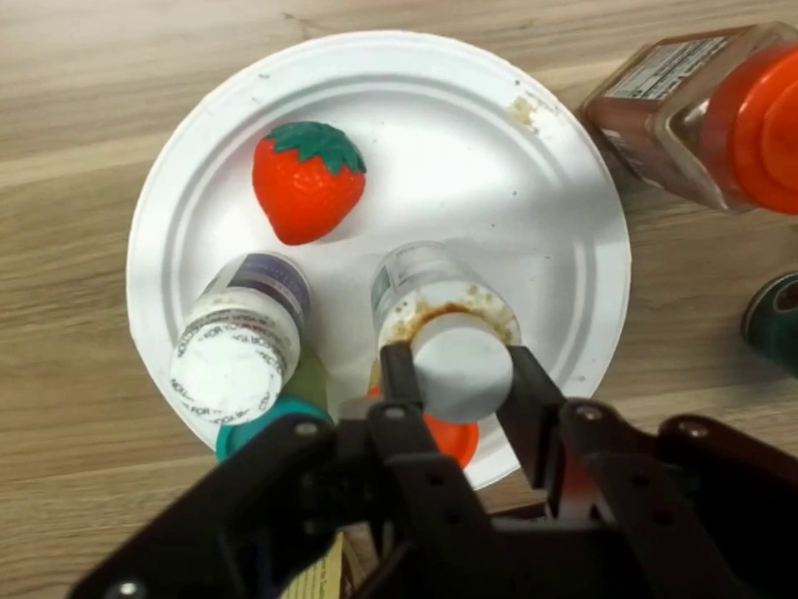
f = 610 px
[request] Do you know how wide the toy strawberry at (308, 169) is (centimeters)? Answer in JSON.
[reply] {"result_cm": 4.3}
[request] The white plate at (490, 181) or the white cap at (464, 367): which one is nearer the camera? Answer in JSON.
[reply] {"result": "white cap"}
[request] how far apart the spice bottle at (733, 113) and the white cap at (464, 367)
Answer in centimeters. Answer in JSON.
[reply] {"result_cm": 9.4}
[request] Based on this photo, what's the distance between the white plate at (490, 181) and the toy strawberry at (308, 169) (centimeters)? Answer in JSON.
[reply] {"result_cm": 8.6}
[request] What's the distance to the toy strawberry at (308, 169) from the camera position (centimeters)? Answer in JSON.
[reply] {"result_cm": 22.4}
